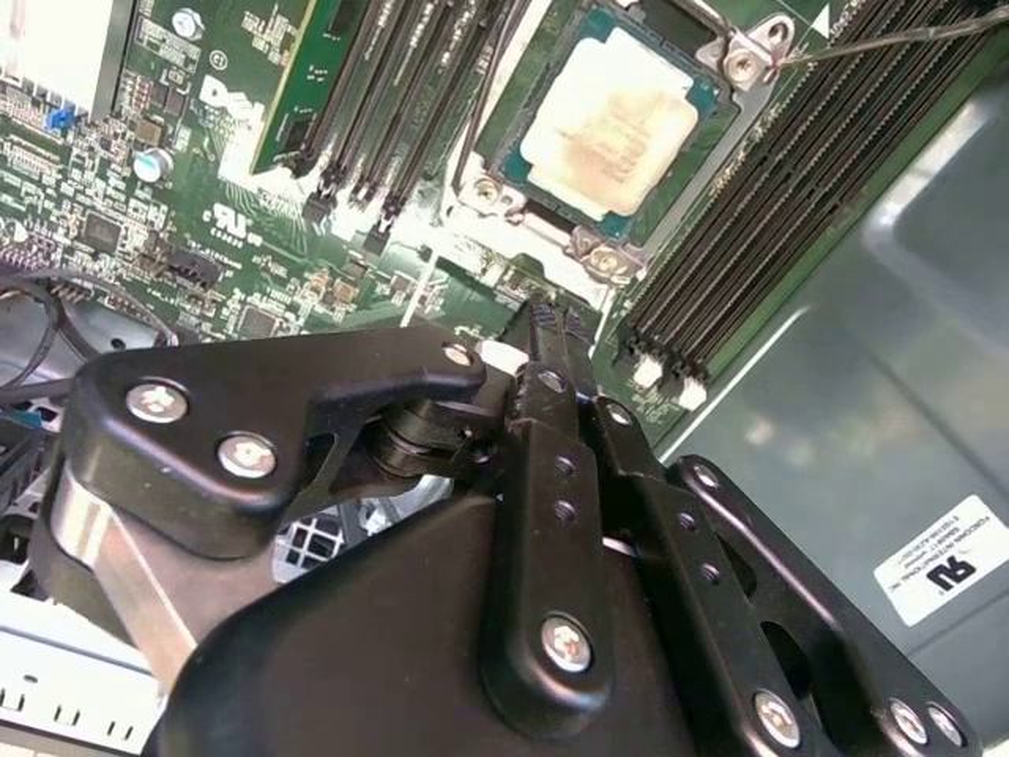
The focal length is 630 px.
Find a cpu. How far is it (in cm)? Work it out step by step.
Location: (609, 134)
Edge pixels: (548, 89), (672, 162)
Apparent span = sqrt((672 - 548)^2 + (162 - 89)^2) = 144 px
Physical span: about 4.4 cm
Depth = focal length * physical span / apparent span = 630 * 4.4 / 144 = 19.2 cm
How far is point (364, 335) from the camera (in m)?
0.105
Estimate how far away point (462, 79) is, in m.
0.185
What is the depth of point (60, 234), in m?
0.212
